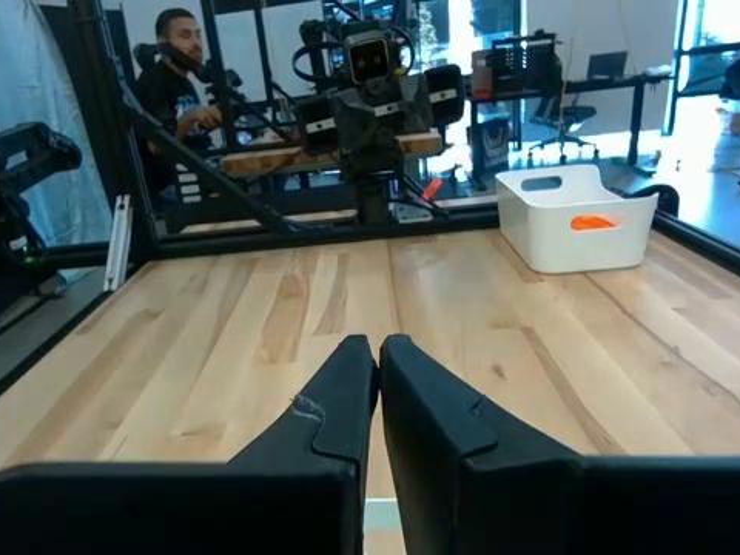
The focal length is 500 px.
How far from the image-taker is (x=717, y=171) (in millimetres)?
3979

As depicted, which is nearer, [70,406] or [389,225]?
[70,406]

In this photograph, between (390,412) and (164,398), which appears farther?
(164,398)

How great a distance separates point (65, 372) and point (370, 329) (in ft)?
0.991

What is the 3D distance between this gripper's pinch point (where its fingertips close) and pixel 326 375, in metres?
0.030

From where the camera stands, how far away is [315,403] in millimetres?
73

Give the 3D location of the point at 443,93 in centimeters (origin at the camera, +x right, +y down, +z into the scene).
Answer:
(8.0, -20.5, 56.2)

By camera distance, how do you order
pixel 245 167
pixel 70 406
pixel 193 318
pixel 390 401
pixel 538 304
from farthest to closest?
pixel 245 167 > pixel 193 318 > pixel 538 304 > pixel 70 406 > pixel 390 401

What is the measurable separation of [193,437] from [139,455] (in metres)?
0.039

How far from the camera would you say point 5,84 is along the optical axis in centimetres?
311.4

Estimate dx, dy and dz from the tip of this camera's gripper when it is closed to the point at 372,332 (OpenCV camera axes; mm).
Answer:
(-2, 35, 383)

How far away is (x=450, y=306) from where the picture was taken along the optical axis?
0.532m

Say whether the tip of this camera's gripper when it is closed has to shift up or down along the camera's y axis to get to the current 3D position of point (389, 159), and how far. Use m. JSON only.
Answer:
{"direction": "up", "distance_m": 0.182}

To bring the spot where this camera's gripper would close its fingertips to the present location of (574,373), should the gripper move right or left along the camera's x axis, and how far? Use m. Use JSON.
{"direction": "right", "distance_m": 0.157}

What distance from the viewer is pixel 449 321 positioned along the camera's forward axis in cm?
50.0

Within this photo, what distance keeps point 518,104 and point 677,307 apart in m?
3.930

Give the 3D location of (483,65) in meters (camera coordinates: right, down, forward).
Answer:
(0.848, -1.602, 3.832)

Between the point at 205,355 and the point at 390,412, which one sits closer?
the point at 390,412

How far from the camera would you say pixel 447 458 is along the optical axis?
65 mm

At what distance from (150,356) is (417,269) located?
1.079ft

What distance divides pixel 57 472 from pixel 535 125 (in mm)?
4562

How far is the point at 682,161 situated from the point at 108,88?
4634mm

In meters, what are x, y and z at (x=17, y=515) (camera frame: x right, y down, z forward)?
(-0.024, 0.016, 0.032)

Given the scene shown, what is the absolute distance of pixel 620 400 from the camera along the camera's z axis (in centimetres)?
37.1

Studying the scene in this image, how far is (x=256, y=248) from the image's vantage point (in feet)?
2.507

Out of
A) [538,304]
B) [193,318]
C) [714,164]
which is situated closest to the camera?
[538,304]

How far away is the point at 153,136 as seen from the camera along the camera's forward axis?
694 millimetres
